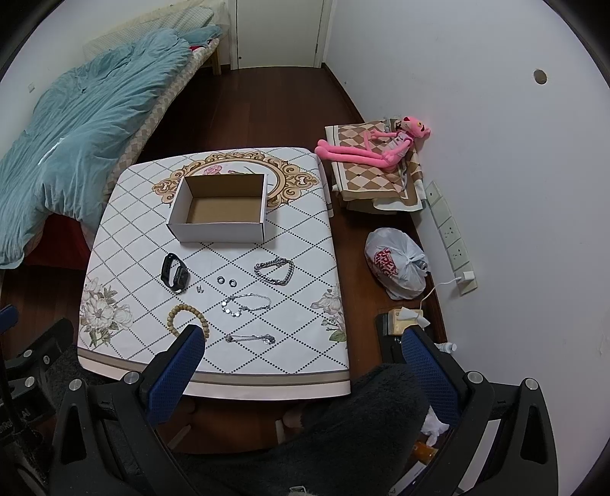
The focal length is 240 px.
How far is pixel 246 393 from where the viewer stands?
0.334m

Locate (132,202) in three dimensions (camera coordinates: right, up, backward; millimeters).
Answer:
(-427, 142, -465)

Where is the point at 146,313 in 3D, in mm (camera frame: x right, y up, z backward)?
(-297, -101, -366)

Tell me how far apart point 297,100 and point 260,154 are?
1328 mm

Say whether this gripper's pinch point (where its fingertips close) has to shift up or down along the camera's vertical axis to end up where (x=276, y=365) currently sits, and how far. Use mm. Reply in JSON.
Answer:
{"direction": "down", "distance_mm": 138}

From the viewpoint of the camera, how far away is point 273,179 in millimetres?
523

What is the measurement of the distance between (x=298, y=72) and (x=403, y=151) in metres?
1.765

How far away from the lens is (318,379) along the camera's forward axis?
355 millimetres

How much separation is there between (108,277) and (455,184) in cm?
103.8

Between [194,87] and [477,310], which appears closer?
[477,310]

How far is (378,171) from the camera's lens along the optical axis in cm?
88.5

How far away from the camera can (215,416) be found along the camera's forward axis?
64.8cm

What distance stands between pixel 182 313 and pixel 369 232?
83.9cm

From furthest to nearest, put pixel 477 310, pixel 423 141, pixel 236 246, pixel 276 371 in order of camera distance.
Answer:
pixel 423 141 > pixel 477 310 > pixel 236 246 > pixel 276 371

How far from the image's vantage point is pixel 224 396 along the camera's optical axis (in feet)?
1.069

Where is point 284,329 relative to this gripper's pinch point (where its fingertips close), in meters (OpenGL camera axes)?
(-0.033, -0.081, -0.257)

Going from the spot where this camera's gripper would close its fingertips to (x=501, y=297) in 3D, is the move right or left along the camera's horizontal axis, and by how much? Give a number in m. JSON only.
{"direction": "right", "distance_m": 0.581}

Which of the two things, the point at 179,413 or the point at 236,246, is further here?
the point at 179,413

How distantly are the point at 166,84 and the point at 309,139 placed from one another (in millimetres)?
881

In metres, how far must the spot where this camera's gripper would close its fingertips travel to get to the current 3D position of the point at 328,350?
0.278

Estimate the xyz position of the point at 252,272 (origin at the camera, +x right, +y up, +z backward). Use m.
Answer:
(-0.093, -0.024, -0.424)

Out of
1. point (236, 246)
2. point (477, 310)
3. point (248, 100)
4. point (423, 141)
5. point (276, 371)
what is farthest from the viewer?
point (248, 100)

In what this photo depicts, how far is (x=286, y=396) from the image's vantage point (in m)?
0.338

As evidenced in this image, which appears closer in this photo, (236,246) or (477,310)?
(236,246)

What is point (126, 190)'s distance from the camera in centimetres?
47.9

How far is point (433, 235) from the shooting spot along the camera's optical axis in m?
0.832

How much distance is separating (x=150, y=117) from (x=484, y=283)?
131.9 cm
